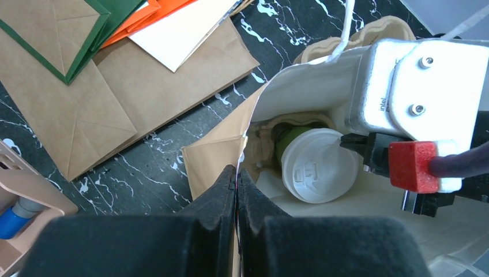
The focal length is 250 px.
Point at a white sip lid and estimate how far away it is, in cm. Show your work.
Pixel: (320, 164)
Opposite edges: (296, 137), (339, 195)
Apparent span = sqrt((339 - 296)^2 + (195 - 137)^2) = 72 px
Physical span: about 8.5 cm
Distance from the camera = focal length * physical span / apparent span = 250 * 8.5 / 72 = 29.5 cm
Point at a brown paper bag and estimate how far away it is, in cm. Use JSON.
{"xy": [76, 118], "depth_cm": 31.3}
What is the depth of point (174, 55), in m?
0.343
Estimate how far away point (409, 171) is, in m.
0.098
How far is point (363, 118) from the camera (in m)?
0.110
